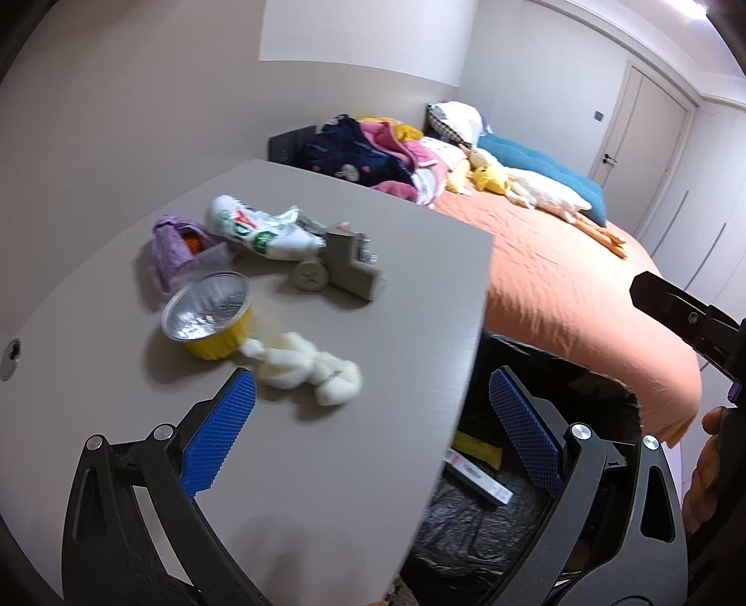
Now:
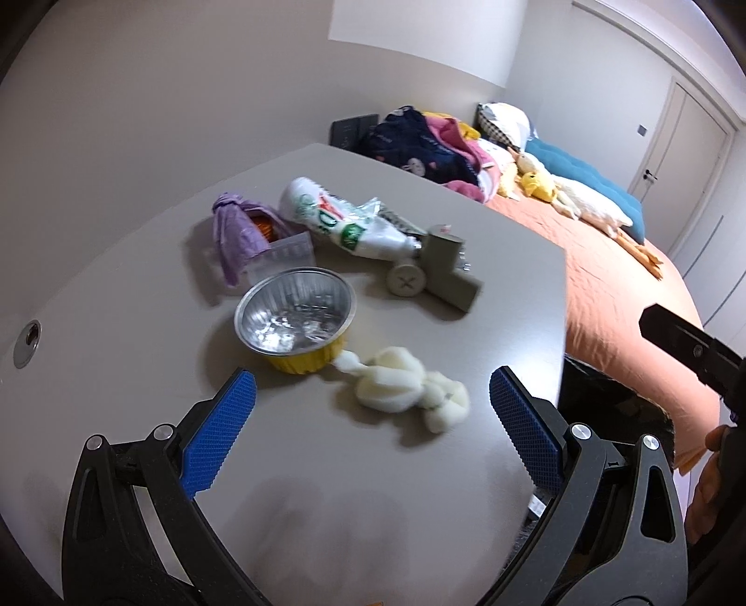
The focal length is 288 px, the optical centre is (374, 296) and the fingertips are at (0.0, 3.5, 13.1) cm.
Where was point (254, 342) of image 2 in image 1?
[180, 337]
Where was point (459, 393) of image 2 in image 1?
[348, 370]
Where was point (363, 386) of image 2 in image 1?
[264, 368]
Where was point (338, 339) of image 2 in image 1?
[238, 328]
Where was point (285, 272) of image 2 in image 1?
[203, 277]
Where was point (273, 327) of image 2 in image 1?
[199, 324]
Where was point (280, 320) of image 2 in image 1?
[205, 319]
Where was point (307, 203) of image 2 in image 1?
[224, 218]
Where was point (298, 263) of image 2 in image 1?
[215, 269]
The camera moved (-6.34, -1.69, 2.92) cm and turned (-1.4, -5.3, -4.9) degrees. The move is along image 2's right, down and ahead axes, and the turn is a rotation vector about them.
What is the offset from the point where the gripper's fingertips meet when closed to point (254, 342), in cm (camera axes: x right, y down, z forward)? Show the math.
In image 1: (180, 337)
Lens distortion: too large to triangulate
Depth by eye ≈ 18.3 cm
Right of the camera ≈ -8.2 cm
Down from the camera ≈ 3.1 cm
Offset = (right, down, depth) − fingertips = (-8.2, 3.1, 18.3) − (0.0, 3.5, 13.1) = (-8.2, -0.4, 5.2) cm
Is that point where the fingertips would close? no
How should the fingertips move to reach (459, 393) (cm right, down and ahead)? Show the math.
In image 1: (348, 370)
Lens distortion: too large to triangulate
Depth by eye ≈ 18.5 cm
Right of the camera ≈ 5.9 cm
Down from the camera ≈ 6.7 cm
Offset = (right, down, depth) − fingertips = (5.9, 6.7, 18.5) − (0.0, 3.5, 13.1) = (5.9, 3.2, 5.4) cm
Is that point where the fingertips would close? no
